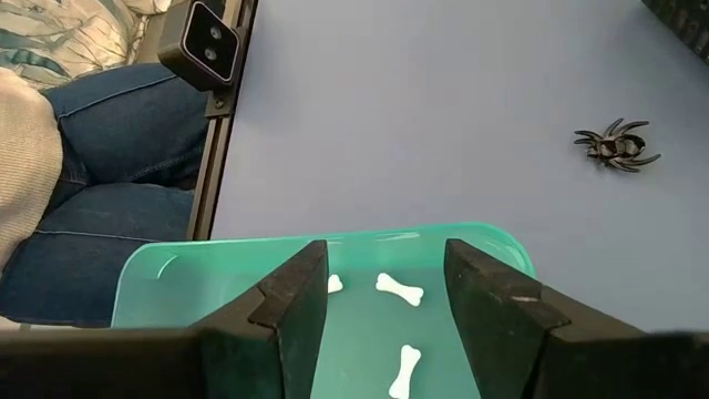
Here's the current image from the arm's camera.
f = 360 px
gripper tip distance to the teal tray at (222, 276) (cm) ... 15.2
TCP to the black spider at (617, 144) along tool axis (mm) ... 74
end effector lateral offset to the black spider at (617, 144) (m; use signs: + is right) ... 0.116
